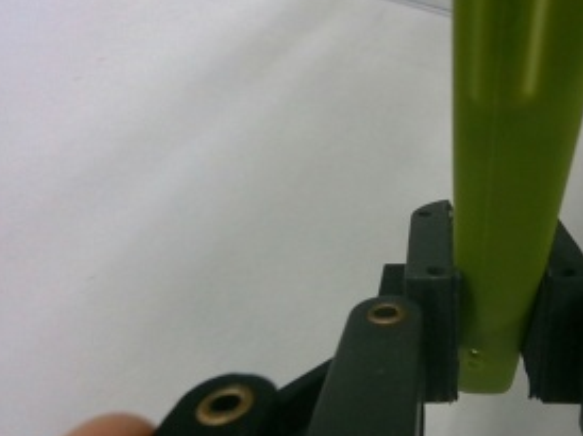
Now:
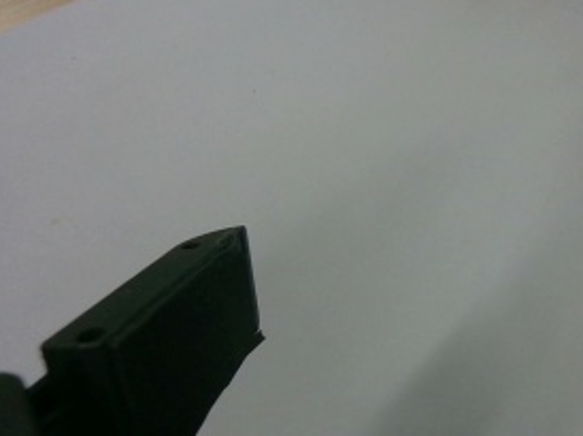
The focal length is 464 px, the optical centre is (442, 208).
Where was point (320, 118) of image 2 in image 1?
[62, 253]
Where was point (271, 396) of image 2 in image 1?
out of view
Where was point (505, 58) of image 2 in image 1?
[308, 126]
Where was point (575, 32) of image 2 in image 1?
[388, 80]
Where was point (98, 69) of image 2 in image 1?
out of view
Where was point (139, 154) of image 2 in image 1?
out of view
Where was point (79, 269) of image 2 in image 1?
out of view
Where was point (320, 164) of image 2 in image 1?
[61, 326]
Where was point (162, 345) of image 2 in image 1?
on the gripper
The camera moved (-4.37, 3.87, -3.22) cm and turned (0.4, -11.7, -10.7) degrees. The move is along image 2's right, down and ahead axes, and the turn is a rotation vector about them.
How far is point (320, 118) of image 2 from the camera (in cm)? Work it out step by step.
Same point in image 1: (62, 253)
Lens distortion: small
Corrected for the turn = (62, 253) rotated by (-0.4, 11.7, 10.7) degrees = (197, 196)
Parallax in x = 197 − 320 = -123 px
Pixels from centre = 197 − 442 = -245 px
Depth = (focal length × move right − pixels from centre × move ahead) / parallax = (464 × (-4.37) − (-245) × (-3.22)) / (-123) = (-2027.68 − 788.9) / (-123) = -2816.58 / (-123) = 22.9 cm
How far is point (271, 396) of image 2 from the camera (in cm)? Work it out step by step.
Same point in image 1: out of view, so can't triangulate
Estimated depth ≈ 15.0 cm
